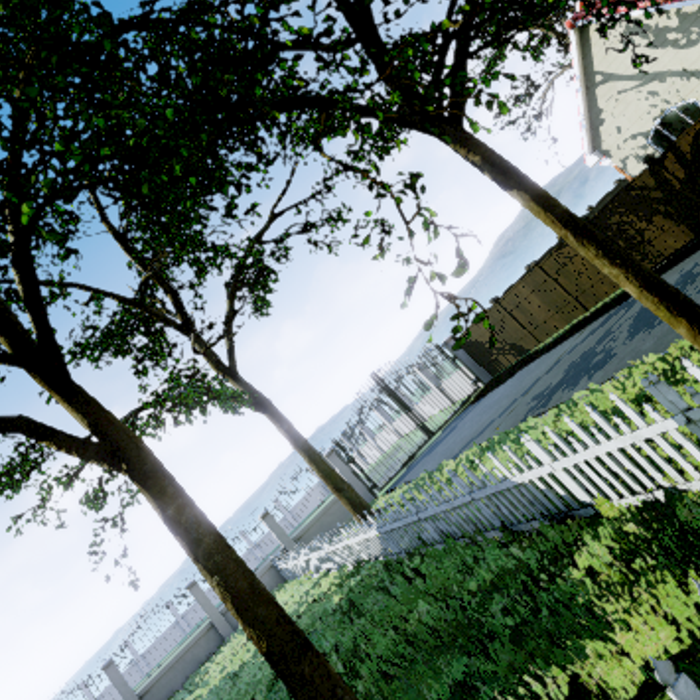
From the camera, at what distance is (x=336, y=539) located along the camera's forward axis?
15376 mm

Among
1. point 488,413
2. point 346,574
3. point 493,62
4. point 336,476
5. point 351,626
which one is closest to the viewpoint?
point 351,626

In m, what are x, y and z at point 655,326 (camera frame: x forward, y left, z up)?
(13.31, -5.85, 0.58)

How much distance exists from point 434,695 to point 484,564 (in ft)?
8.61

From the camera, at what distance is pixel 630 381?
11014mm

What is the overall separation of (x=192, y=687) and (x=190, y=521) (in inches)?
609

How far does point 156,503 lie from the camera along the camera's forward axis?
6.34 m

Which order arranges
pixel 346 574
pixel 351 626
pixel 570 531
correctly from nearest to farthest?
pixel 570 531
pixel 351 626
pixel 346 574

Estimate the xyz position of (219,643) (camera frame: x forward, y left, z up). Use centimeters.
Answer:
(2159, 442, -941)

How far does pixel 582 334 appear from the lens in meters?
19.4

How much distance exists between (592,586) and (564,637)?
2.06ft

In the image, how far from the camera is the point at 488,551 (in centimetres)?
870

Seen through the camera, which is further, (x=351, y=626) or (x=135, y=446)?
(x=351, y=626)

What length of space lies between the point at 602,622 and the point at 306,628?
31.3 ft

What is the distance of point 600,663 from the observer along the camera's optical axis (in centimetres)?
498

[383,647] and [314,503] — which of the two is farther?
[314,503]

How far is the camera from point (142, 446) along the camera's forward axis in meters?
6.49

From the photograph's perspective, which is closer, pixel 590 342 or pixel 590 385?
pixel 590 385

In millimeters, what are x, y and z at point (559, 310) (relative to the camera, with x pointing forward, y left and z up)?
(22947, -7020, 1536)

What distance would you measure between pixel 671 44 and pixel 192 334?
1599cm

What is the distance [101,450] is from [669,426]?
5.27m

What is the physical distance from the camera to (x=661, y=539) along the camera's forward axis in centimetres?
596

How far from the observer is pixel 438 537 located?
1095 cm
